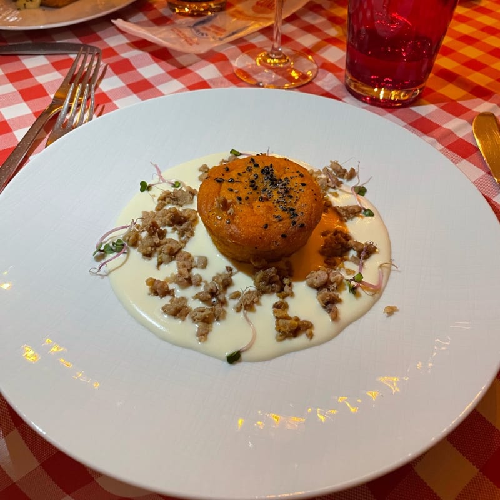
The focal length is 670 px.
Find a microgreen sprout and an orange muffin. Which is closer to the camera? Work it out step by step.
Microgreen sprout: at (250, 342), depth ~ 33.7 cm
Orange muffin: at (260, 207), depth ~ 37.1 cm
Comparison: 33.7 < 37.1
Answer: microgreen sprout
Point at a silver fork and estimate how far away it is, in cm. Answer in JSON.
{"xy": [75, 112], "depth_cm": 47.4}
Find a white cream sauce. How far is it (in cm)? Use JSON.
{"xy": [217, 263], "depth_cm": 37.8}
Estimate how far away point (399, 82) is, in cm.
48.9
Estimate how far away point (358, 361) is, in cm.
32.9
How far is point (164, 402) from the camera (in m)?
0.31
